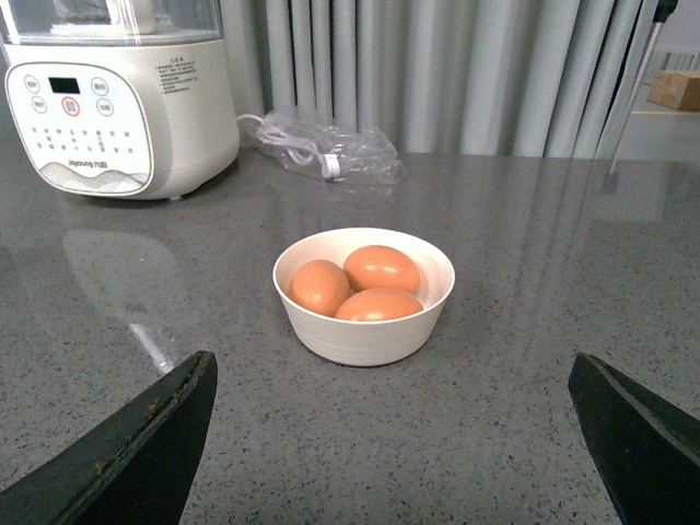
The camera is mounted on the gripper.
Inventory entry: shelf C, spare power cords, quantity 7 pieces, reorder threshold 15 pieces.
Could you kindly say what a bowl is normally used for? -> Holding or serving food.
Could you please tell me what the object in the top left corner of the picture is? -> It is a white kitchen appliance with a control panel on its front.
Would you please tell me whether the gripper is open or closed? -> It is open.
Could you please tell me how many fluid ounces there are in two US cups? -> There are 16 US fluid ounces in two US cups.
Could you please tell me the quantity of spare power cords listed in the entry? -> The listed quantity is 7 pieces.
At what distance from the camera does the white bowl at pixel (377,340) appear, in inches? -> Estimated at 9.8in.
